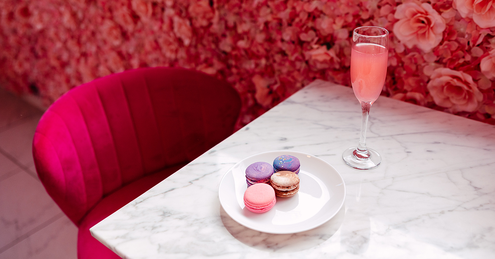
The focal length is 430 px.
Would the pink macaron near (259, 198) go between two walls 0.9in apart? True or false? False
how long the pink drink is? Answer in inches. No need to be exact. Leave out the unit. 4
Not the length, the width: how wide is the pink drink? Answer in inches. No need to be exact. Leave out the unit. 2
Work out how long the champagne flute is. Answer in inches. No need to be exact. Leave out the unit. 9
